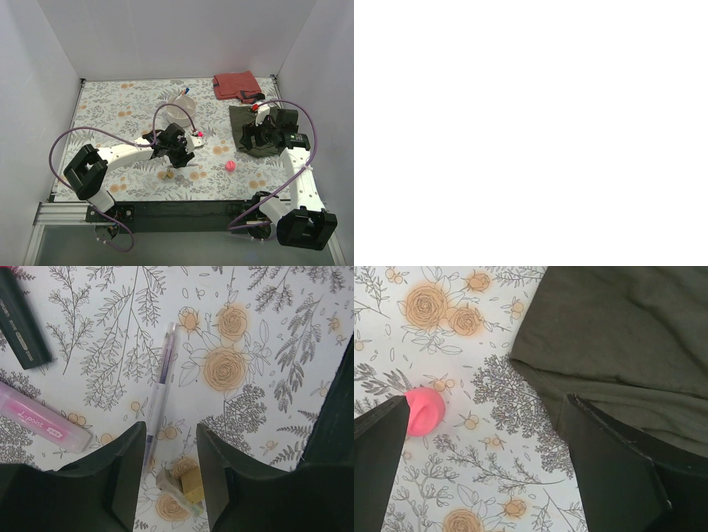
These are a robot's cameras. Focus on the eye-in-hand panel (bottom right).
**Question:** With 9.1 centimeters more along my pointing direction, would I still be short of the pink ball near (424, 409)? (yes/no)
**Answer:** no

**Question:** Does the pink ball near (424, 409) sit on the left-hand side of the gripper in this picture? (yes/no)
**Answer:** yes

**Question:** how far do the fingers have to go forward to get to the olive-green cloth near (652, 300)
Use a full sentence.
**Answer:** The forward distance from the fingertips along the gripper's axis to the olive-green cloth near (652, 300) is 13.3 centimeters.

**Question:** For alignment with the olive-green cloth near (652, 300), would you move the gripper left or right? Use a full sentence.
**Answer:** To reach the olive-green cloth near (652, 300), the hand has to go right.

